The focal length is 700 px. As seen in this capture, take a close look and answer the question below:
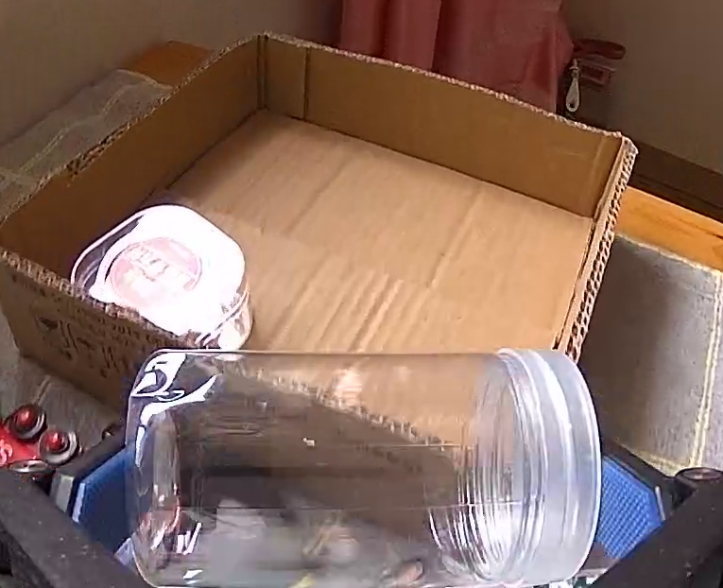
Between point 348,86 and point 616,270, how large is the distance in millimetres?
207

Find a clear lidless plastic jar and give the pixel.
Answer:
[365, 472]

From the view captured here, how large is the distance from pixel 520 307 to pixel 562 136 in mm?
114

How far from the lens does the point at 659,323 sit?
387mm

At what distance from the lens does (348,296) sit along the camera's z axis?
0.364 m

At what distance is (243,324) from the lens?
304mm

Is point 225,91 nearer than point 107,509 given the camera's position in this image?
No

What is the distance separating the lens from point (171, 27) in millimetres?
594

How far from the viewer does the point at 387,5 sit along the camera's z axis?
76.2cm

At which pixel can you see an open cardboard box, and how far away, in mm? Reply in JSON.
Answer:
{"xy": [611, 207], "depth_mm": 341}

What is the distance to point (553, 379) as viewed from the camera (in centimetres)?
12.4

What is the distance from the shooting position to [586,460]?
115mm

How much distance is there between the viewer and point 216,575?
110mm

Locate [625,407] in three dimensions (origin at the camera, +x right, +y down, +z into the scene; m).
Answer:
(0.137, 0.060, 0.345)

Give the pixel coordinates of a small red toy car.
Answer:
[15,443]

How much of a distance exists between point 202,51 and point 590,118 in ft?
2.857

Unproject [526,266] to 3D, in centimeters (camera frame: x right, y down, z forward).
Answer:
(9.4, -1.6, 39.6)

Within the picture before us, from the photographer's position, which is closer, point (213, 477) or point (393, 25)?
point (213, 477)

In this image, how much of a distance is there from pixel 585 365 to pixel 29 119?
42.8 centimetres

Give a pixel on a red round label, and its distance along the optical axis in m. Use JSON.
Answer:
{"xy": [171, 273], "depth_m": 0.311}
